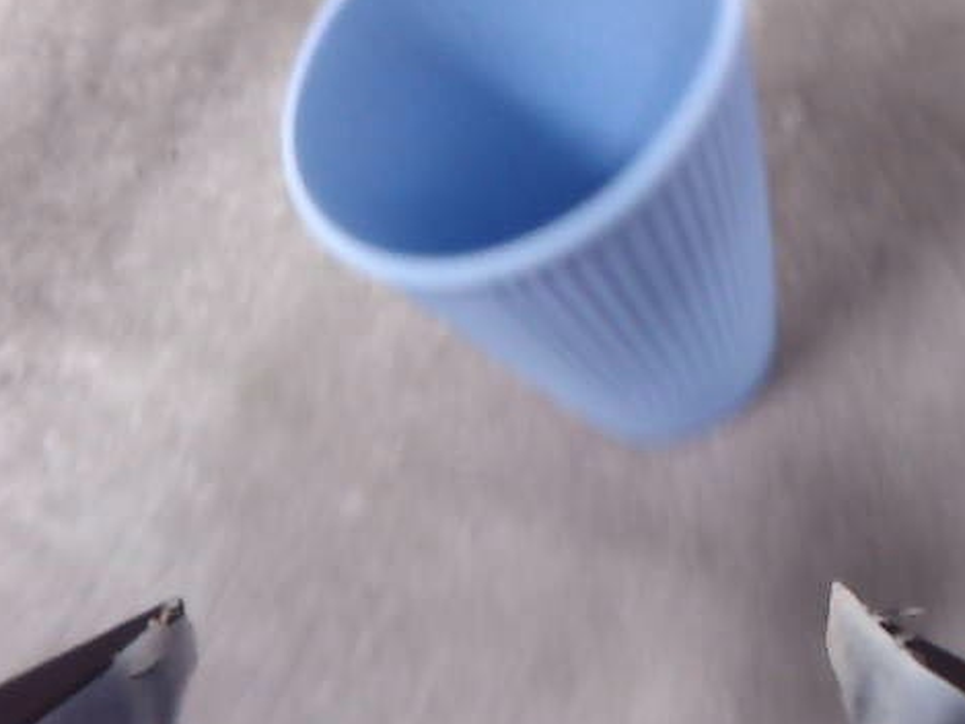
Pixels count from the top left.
<question>Does pointing the jaws straight at the blue ribbed cup require an upward or a downward shift in the gripper camera image? Reply in plain English.</question>
<answer>Up.</answer>
<question>If the hand keeps moving straight where it points, how far until the fingertips are level with the blue ribbed cup? Answer in inches. Reply in plain English.</question>
<answer>Still 4.1 in.</answer>
